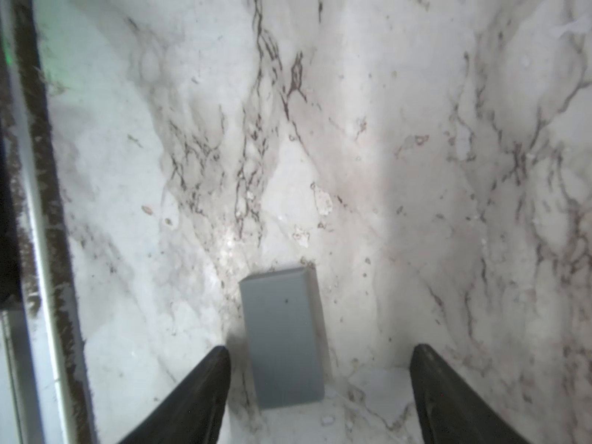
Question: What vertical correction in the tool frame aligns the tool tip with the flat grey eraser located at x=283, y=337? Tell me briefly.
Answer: Estimate: 1.3 cm up.

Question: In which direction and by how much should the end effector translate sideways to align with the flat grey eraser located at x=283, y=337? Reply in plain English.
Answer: Roughly 1.1 cm to the left for the flat grey eraser located at x=283, y=337.

